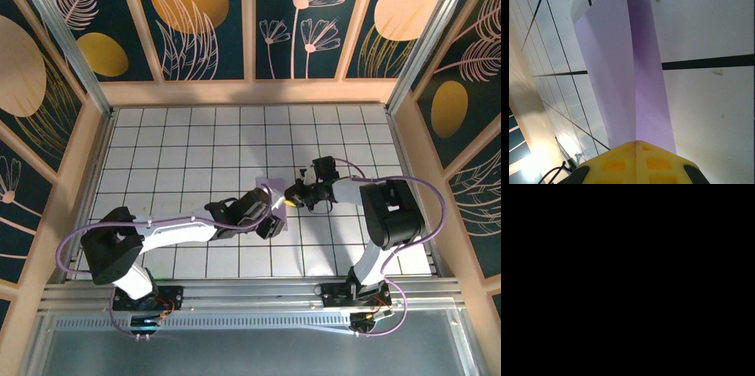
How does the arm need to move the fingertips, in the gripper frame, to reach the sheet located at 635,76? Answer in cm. right: 0.1 cm; up: 3.8 cm; forward: 2.5 cm
